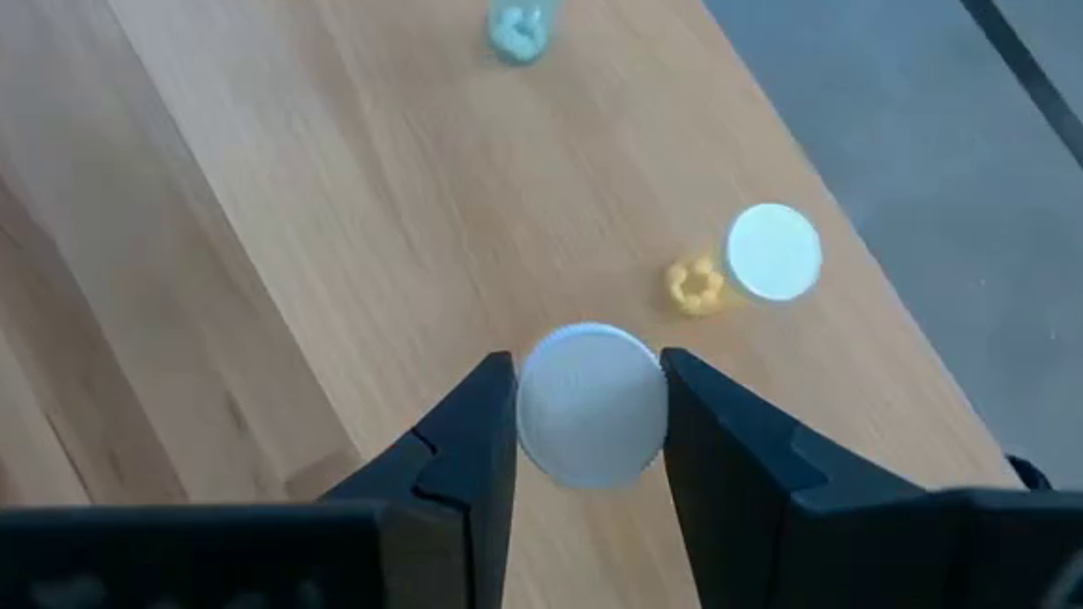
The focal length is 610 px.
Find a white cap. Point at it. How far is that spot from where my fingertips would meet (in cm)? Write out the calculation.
Where the fingertips would meet: at (591, 377), depth: about 10.9 cm
White cap: at (593, 381), depth: about 9.8 cm
Forward = object depth - fingertip depth = 9.8 - 10.9 = -1.1 cm
Right of the fingertips: about -0.1 cm
Down from the fingertips: about -0.1 cm
Distance = sqrt(forward^2 + right^2 + down^2) = sqrt((-1.1)^2 + (-0.1)^2 + (-0.1)^2) = 1.1 cm
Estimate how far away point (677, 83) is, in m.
0.24
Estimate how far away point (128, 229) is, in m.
0.34
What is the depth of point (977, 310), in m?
1.30
